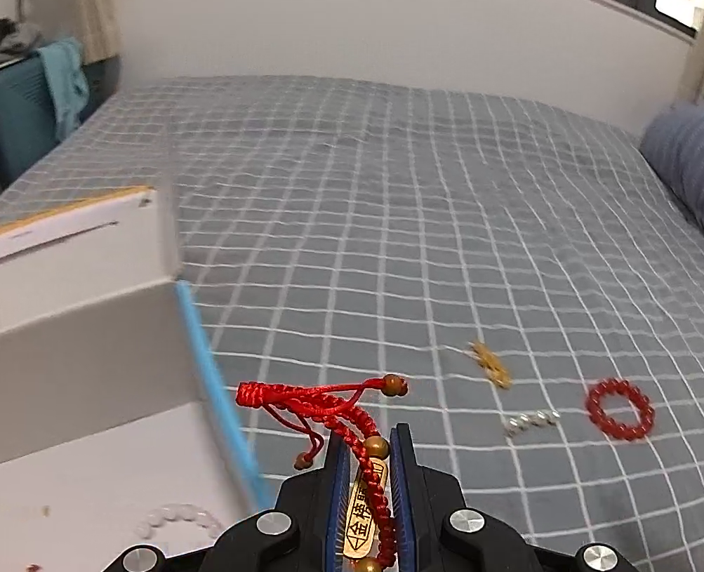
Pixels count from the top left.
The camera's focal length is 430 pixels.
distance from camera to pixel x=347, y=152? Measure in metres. Maybe 0.80 m.
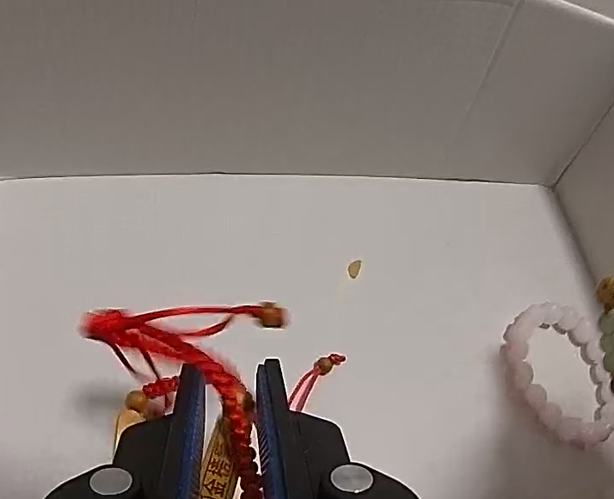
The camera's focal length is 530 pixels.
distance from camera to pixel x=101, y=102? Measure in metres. Maybe 0.20 m.
